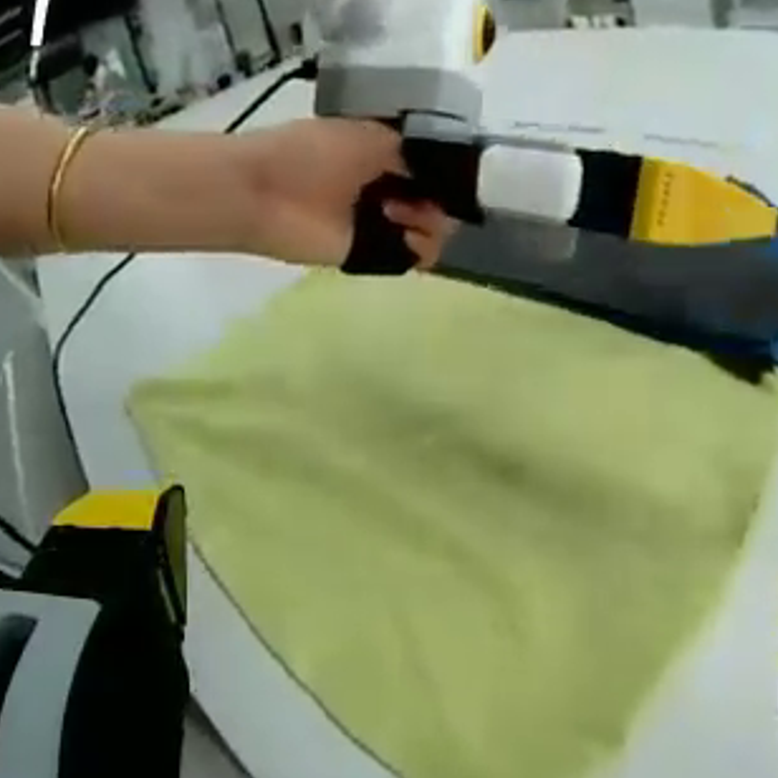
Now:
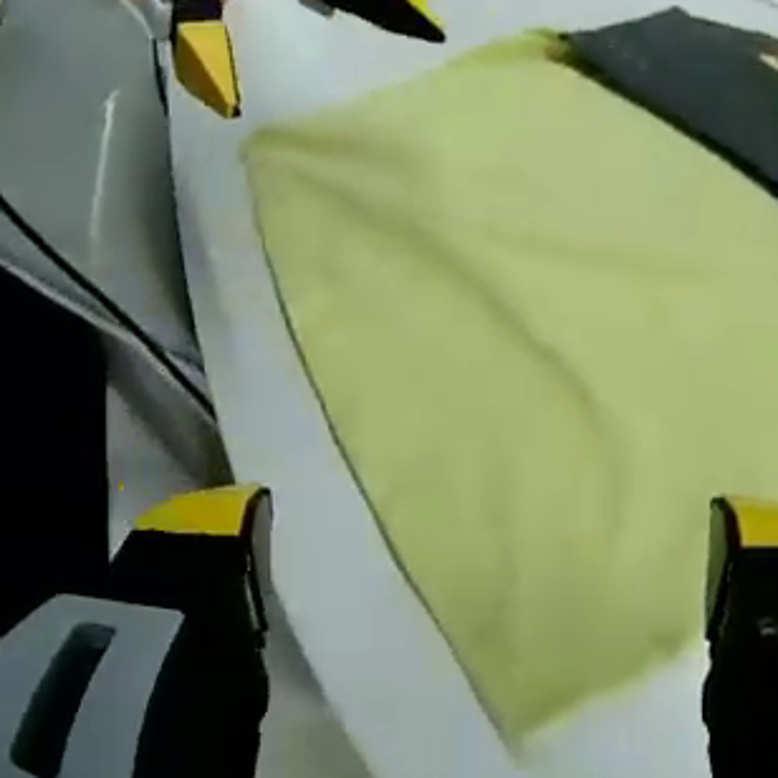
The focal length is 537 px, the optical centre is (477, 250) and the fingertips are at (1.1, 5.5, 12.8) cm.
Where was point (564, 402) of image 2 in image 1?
[453, 559]
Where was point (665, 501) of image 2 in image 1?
[559, 620]
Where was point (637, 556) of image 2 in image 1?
[549, 670]
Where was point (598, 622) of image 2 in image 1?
[533, 733]
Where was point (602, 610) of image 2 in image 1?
[533, 721]
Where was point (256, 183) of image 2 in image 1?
[145, 435]
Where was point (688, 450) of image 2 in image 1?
[569, 569]
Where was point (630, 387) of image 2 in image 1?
[502, 533]
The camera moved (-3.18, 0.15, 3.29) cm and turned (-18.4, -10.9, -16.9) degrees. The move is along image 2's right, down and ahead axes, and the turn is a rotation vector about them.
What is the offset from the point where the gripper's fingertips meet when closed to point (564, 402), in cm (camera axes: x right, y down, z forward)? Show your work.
In image 1: (453, 559)
Lens distortion: too large to triangulate
Estimated depth ~ 19.0 cm
Right of the camera ~ 3.2 cm
Down from the camera ~ 5.6 cm
Offset = (right, down, depth) - fingertips = (3.2, 5.6, 19.0) - (1.1, 5.5, 12.8) = (2.1, 0.1, 6.2) cm
Between the fingers? no
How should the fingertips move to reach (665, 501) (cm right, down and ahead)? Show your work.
In image 1: (559, 620)
Lens distortion: too large to triangulate
Estimated depth ~ 15.9 cm
Right of the camera ~ 6.3 cm
Down from the camera ~ 8.4 cm
Offset = (right, down, depth) - fingertips = (6.3, 8.4, 15.9) - (1.1, 5.5, 12.8) = (5.2, 2.9, 3.1) cm
Between the fingers? no
